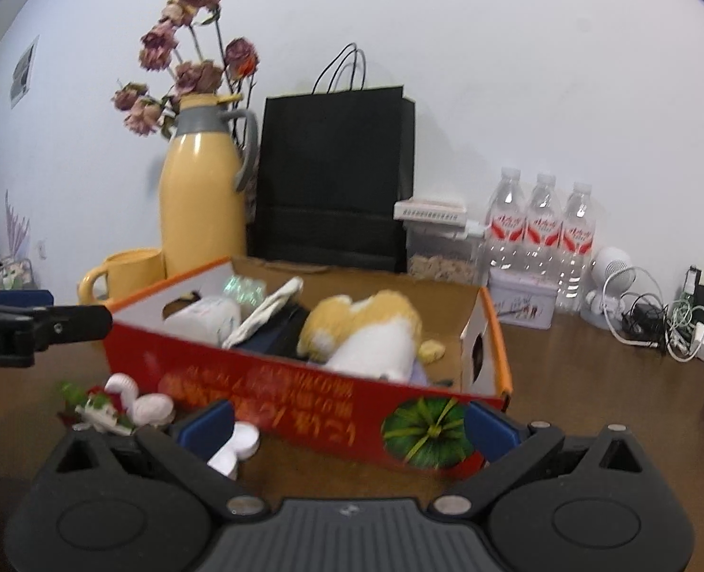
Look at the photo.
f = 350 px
The camera is separated from the surface at (146, 336) by 23.4 centimeters.
From where the picture was taken, the surface at (145, 201) is about 84.5 centimeters away.
Between the surface at (523, 270) and the surface at (401, 309), the one more in the foreground is the surface at (401, 309).
The distance between the camera and the surface at (453, 104) comes out to 54.7 centimeters.
The range from the camera to the surface at (492, 119) is 53.1 centimeters.
Measured in 3D, the distance from the surface at (523, 270) to the surface at (453, 104) is 31.2 centimeters.
The vector from the surface at (573, 161) to the surface at (146, 336) has a length of 65.5 centimeters.
